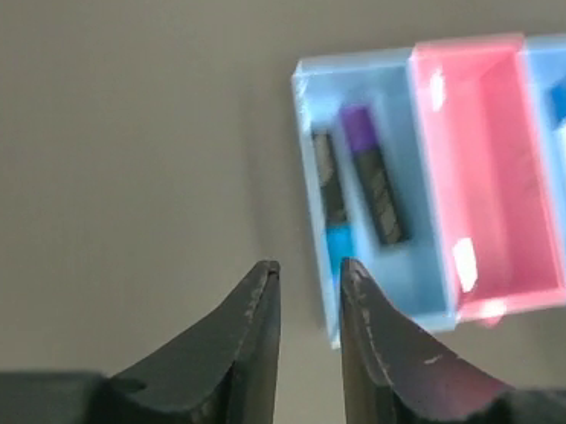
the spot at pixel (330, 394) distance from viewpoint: 411 mm
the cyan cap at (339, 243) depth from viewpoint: 405 mm
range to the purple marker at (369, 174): 412 mm
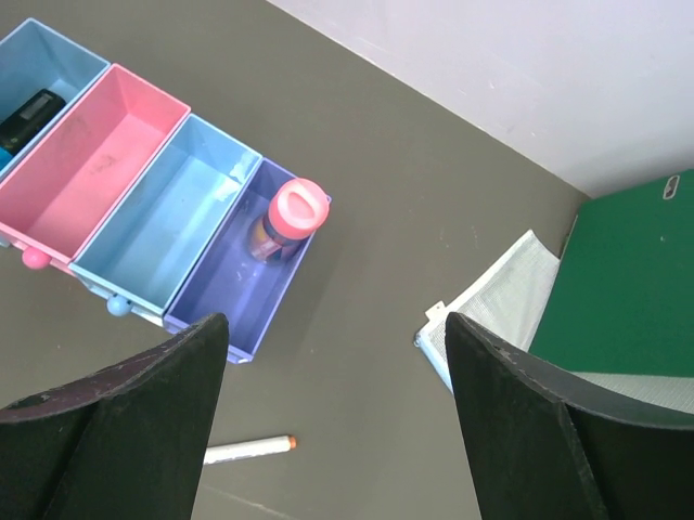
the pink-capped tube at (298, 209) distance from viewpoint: 321 mm
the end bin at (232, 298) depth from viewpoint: 411 mm
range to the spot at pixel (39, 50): 375 mm
